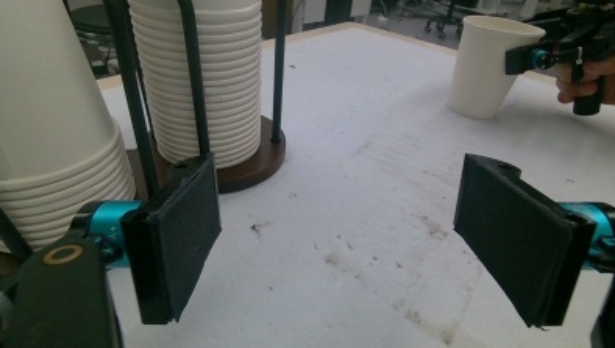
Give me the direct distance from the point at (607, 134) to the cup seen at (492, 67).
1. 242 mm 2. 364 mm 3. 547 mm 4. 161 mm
4.
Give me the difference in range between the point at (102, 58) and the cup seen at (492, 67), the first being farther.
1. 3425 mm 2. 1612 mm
2.
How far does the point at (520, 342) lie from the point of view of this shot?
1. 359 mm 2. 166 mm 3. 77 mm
2.
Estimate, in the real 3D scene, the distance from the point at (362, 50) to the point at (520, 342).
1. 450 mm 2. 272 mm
1.
